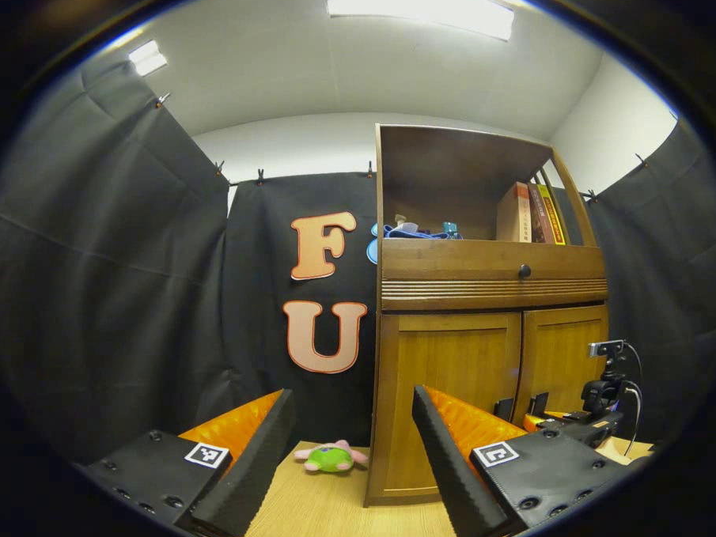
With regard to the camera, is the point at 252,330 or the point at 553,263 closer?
the point at 553,263

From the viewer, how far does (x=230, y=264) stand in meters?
1.05

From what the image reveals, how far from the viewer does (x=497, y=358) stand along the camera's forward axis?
16.41 inches

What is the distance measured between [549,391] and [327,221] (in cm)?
110.7

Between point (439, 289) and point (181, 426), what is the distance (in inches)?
38.64

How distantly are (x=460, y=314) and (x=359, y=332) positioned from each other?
59.0 cm

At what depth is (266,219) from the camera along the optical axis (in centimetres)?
117.3

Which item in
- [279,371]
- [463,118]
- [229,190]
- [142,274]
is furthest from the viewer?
[463,118]

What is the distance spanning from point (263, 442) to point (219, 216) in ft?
4.04

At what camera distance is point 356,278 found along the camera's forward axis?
1.05m

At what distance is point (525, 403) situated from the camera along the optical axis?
1.253 feet

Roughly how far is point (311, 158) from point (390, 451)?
2067mm

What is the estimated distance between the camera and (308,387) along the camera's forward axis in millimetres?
955

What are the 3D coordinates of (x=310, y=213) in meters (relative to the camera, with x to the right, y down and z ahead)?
(-0.227, -0.299, 1.174)

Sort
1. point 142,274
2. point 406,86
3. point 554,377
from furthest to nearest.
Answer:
point 406,86 > point 142,274 > point 554,377

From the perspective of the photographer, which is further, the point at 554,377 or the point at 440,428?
the point at 554,377

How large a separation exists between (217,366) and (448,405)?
1003mm

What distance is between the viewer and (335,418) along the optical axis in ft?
2.99

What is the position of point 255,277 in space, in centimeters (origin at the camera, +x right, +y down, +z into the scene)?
(-46.1, 4.7, 107.7)

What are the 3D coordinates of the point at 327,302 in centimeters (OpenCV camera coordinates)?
(-12.8, 16.0, 103.1)

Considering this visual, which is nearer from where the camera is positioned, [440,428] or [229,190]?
[440,428]

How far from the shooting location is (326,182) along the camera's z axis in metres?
1.26

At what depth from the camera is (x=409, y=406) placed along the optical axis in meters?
0.40
